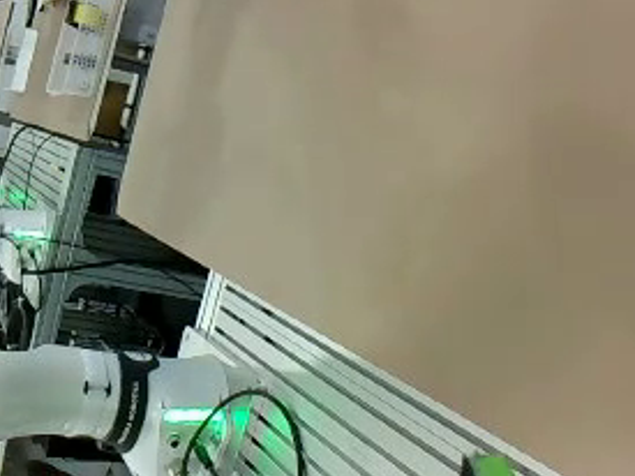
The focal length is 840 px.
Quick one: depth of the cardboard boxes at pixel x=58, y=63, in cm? 207.8 cm.
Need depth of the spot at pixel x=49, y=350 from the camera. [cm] 94.9 cm.
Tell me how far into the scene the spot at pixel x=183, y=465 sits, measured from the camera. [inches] 39.0 in.
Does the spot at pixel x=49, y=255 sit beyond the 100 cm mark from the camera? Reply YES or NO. YES.
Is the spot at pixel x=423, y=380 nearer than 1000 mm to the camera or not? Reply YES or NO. YES.
